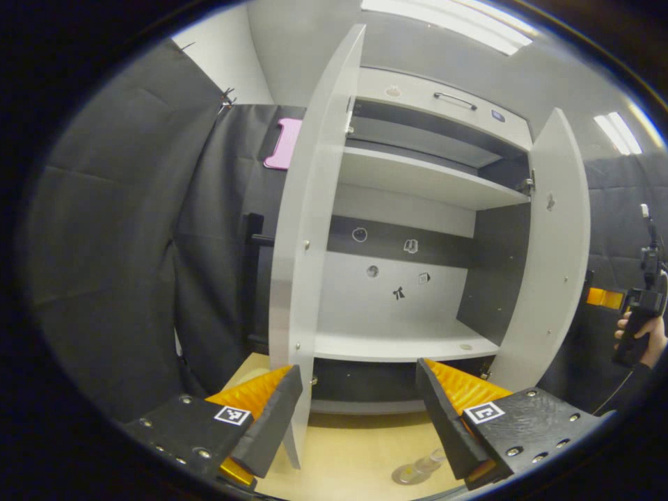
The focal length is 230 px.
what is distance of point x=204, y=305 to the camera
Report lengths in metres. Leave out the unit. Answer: 0.816
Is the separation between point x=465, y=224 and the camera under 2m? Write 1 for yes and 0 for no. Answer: 1
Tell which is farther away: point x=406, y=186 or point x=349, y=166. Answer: point x=406, y=186
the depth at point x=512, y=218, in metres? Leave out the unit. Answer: 0.459
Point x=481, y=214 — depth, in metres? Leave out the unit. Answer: 0.622
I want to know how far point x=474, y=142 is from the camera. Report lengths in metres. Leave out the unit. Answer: 0.442
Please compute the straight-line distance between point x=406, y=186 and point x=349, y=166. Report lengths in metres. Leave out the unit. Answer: 0.185
